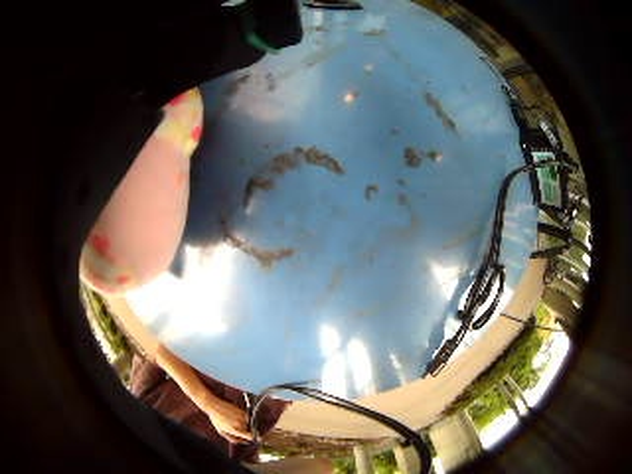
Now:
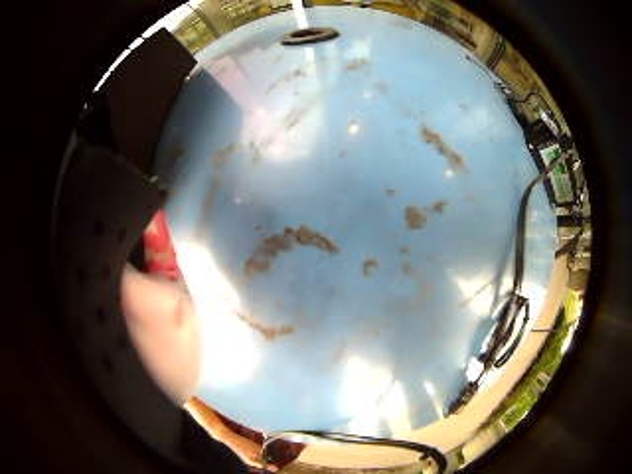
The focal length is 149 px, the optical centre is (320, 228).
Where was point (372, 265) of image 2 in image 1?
[373, 190]
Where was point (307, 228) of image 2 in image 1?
[317, 149]
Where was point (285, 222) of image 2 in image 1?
[296, 142]
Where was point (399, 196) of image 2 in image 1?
[401, 137]
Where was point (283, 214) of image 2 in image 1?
[295, 135]
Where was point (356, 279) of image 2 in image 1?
[359, 201]
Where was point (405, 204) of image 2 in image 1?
[405, 144]
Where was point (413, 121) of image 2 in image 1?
[419, 85]
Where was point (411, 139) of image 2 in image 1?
[415, 98]
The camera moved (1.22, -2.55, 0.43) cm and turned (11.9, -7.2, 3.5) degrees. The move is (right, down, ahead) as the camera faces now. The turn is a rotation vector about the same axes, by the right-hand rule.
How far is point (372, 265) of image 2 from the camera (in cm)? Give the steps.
In image 1: (373, 190)
Lens distortion: small
With the camera's turn undone = (373, 190) rotated by (-11.9, 7.2, -3.5) degrees = (391, 217)
Shift in y = 217 - 265 = -48 px
Pixels from centre = 217 - 228 = -11 px
Depth = (focal length * move down - pixels from centre * move ahead) / shift = (149 * (-2.55) - (-11) * 0.43) / (-48) = (-379.95 - (-4.73)) / (-48) = -375.22 / (-48) = 7.8 cm
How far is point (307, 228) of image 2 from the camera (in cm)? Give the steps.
In image 1: (317, 149)
Lens distortion: too large to triangulate
Estimated depth ≈ 7.3 cm
